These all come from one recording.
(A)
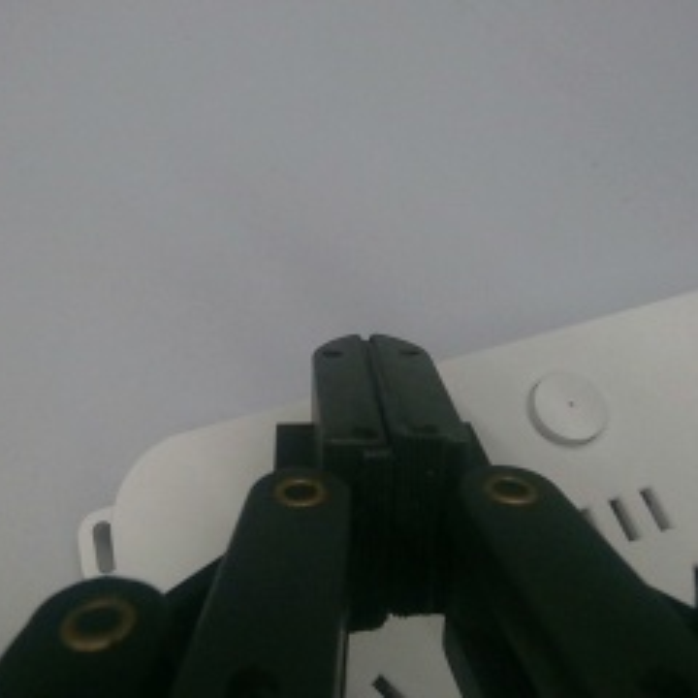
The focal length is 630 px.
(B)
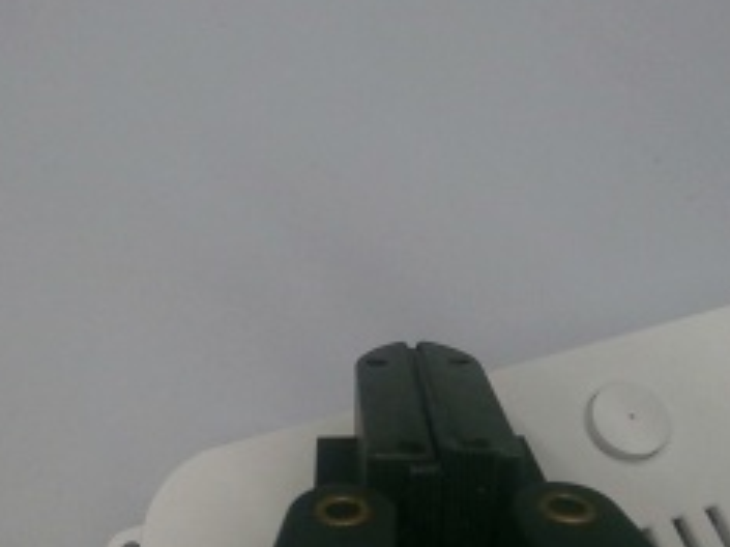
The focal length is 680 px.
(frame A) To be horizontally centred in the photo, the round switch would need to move left.
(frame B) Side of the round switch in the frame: right.
